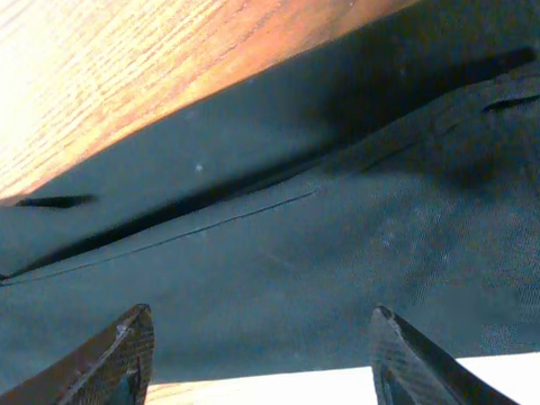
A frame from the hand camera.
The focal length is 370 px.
how far in front of the tool tip is the flat cloth @ x=299, y=237, along the approach
In cm, please.
Answer: 11.2 centimetres
How much do the fingers need to go left or right to get in line with the flat cloth @ x=299, y=237? In cm, please.
Answer: Right by 2.1 centimetres
